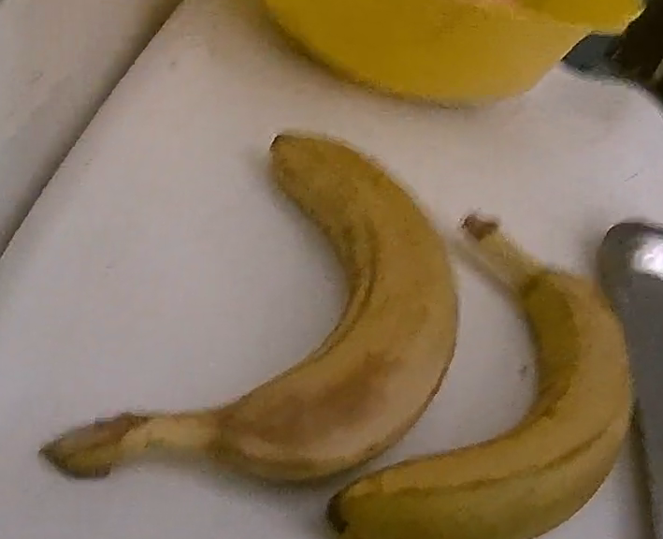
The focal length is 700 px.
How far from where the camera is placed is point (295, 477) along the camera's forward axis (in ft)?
0.592

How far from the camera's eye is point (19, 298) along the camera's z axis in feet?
0.677

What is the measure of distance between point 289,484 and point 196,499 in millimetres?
28

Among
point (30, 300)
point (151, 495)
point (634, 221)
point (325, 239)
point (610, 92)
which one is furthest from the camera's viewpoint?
point (610, 92)

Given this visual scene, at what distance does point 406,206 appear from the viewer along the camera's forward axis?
0.249 metres

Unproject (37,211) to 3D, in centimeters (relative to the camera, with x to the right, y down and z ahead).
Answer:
(-10.2, -2.4, 23.2)

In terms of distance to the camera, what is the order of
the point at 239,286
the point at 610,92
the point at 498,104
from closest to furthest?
the point at 239,286
the point at 498,104
the point at 610,92

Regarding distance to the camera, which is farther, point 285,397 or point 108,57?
point 108,57

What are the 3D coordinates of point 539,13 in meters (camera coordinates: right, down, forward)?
(0.123, -0.156, 0.379)

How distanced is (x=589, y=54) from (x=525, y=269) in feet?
6.108

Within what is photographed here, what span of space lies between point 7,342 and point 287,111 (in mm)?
167

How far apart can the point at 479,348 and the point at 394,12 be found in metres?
0.143

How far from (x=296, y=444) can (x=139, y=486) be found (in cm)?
4.6

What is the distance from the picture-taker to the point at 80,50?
25.3 cm

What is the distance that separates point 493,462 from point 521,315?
0.096 meters

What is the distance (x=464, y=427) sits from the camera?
227mm

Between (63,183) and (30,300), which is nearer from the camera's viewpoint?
(30,300)

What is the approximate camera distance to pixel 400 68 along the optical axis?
316mm

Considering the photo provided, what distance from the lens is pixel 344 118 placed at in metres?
0.319

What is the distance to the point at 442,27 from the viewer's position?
281mm

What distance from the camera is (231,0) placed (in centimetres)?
36.4

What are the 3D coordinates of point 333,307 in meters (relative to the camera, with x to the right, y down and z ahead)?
(0.001, 0.013, 0.243)

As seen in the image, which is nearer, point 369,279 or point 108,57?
point 369,279
